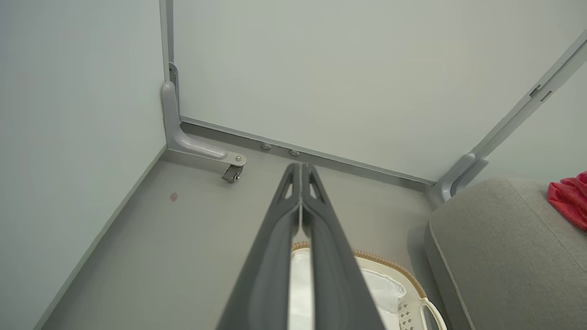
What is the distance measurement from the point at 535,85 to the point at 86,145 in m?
1.04

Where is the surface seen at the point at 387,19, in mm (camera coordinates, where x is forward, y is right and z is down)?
(507, 214, -320)

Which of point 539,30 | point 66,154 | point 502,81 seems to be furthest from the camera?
point 502,81

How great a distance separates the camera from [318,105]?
652 millimetres

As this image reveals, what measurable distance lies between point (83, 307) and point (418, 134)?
914mm

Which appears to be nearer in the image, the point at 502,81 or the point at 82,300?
the point at 82,300

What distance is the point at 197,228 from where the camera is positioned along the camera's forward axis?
1.751 ft

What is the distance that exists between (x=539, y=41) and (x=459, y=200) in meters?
0.45

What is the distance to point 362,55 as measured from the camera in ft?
1.84

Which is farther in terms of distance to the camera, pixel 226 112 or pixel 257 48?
pixel 226 112

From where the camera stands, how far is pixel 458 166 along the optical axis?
0.78 metres

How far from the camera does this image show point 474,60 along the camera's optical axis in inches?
22.13

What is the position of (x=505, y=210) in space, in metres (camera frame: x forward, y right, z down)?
(0.444, 0.436, 0.110)

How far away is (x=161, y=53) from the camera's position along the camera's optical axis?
1.448 feet

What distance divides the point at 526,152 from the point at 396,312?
756 mm

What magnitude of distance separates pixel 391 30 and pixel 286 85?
0.29 meters

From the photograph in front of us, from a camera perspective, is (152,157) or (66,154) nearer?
(66,154)

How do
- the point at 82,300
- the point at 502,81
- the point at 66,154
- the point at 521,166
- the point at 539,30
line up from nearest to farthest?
the point at 66,154 → the point at 82,300 → the point at 539,30 → the point at 502,81 → the point at 521,166

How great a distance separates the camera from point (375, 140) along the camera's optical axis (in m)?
0.73

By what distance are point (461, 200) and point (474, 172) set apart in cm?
35.7

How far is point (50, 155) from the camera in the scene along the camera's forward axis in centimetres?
24.8

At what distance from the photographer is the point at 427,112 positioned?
0.66 metres

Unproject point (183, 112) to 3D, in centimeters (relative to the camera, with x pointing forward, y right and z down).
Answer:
(67.8, -34.1, -13.6)
